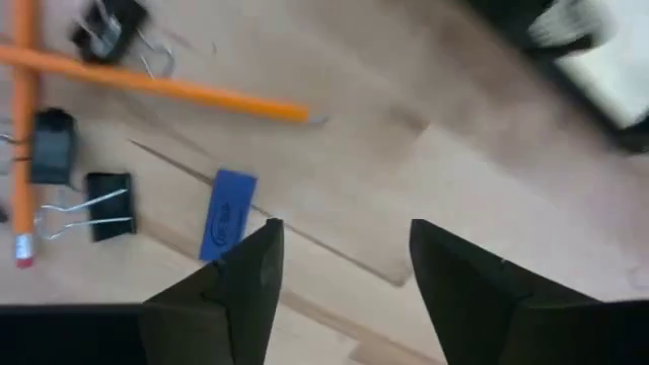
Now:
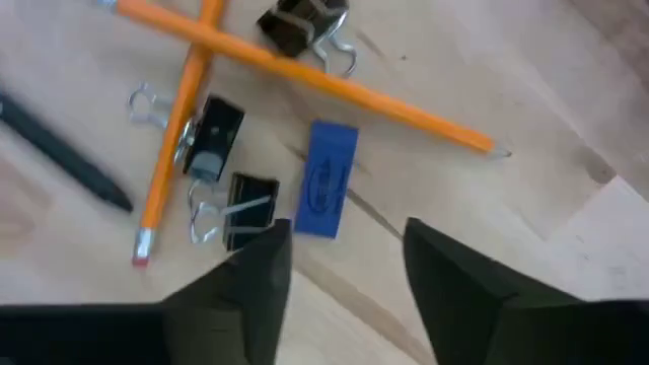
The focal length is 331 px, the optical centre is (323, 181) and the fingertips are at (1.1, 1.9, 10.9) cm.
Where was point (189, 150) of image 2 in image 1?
[31, 162]
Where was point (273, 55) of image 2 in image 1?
[95, 64]
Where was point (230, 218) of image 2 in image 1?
[87, 213]
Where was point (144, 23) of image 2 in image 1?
out of view
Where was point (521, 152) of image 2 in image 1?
[338, 116]
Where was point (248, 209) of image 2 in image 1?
[103, 202]
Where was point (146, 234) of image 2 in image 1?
[23, 239]
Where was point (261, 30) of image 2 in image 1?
[78, 45]
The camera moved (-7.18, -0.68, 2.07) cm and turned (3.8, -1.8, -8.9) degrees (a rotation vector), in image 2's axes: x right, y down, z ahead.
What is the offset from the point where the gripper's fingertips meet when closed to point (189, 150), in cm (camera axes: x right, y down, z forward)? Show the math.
In image 1: (31, 162)
Lens distortion: small
With the camera's turn undone = (31, 162) rotated by (-3.8, 1.8, 8.9) degrees = (55, 141)
Shift in x = 55 - 189 = -134 px
Pixels from centre = 55 - 323 = -268 px
Depth = (focal length · move right - pixels from centre · move ahead) / shift = (331 · (-7.18) - (-268) · 2.07) / (-134) = (-2376.58 - (-554.76)) / (-134) = -1821.82 / (-134) = 13.6 cm
Right of the camera = (x - centre x) · depth / focal length = (189 - 323) · 13.6 / 331 = -5.5 cm
Down from the camera = (y - centre y) · depth / focal length = (150 - 181) · 13.6 / 331 = -1.3 cm
Offset = (right, down, depth) - fingertips = (-5.5, -1.3, 13.6) - (1.1, 1.9, 10.9) = (-6.6, -3.2, 2.7) cm
Between the fingers? no
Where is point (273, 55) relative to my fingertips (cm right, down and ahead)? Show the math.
In image 1: (95, 64)
Lens distortion: small
With the camera's turn undone = (95, 64) rotated by (-3.8, 1.8, 8.9) degrees = (133, 59)
Shift in x = 133 - 273 = -140 px
Pixels from centre = 133 - 323 = -190 px
Depth = (focal length · move right - pixels from centre · move ahead) / shift = (331 · (-7.18) - (-190) · 2.07) / (-140) = (-2376.58 - (-393.3)) / (-140) = -1983.28 / (-140) = 14.2 cm
Right of the camera = (x - centre x) · depth / focal length = (273 - 323) · 14.2 / 331 = -2.1 cm
Down from the camera = (y - centre y) · depth / focal length = (55 - 181) · 14.2 / 331 = -5.4 cm
Offset = (right, down, depth) - fingertips = (-2.1, -5.4, 14.2) - (1.1, 1.9, 10.9) = (-3.2, -7.3, 3.3) cm
Between the fingers? no
